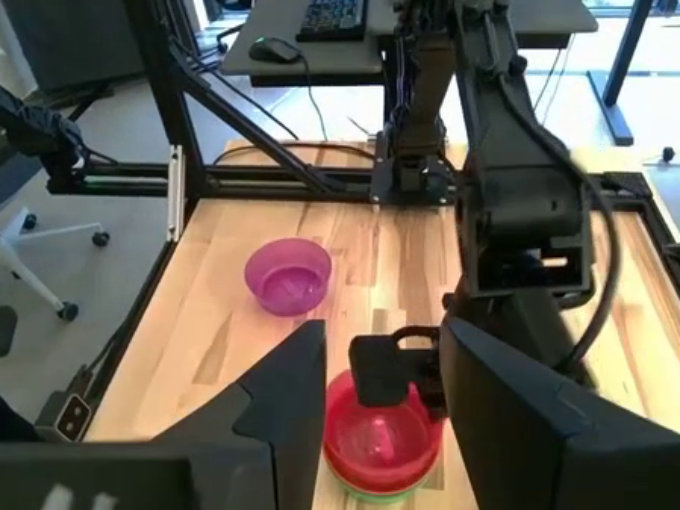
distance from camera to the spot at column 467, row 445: 8.8 centimetres.
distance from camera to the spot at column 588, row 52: 312.8 centimetres.
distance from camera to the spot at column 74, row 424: 54.2 centimetres.
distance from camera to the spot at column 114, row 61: 302.3 centimetres.
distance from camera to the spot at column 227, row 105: 73.1 centimetres.
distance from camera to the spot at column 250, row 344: 63.7 centimetres.
